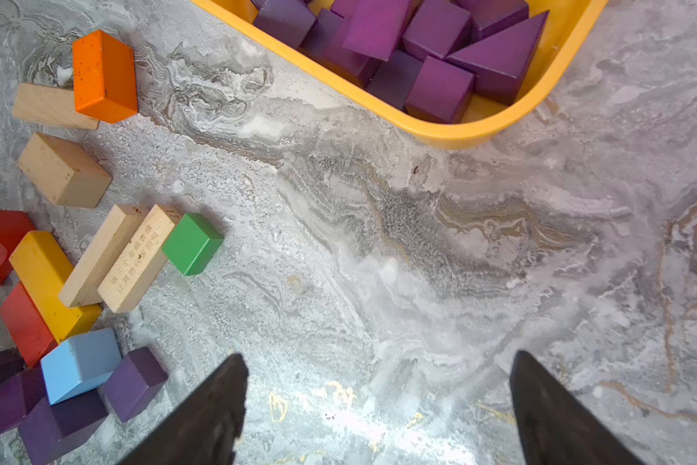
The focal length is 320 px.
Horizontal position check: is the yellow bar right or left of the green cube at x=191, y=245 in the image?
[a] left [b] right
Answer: a
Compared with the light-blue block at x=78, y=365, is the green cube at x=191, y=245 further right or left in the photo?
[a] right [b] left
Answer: a
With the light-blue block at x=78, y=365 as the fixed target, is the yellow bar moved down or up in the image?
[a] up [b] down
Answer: b
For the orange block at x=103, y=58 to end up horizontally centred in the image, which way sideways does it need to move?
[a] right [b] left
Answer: a
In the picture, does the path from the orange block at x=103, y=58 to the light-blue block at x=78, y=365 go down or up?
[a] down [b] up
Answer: a
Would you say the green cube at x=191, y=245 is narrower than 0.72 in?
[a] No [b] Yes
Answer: a
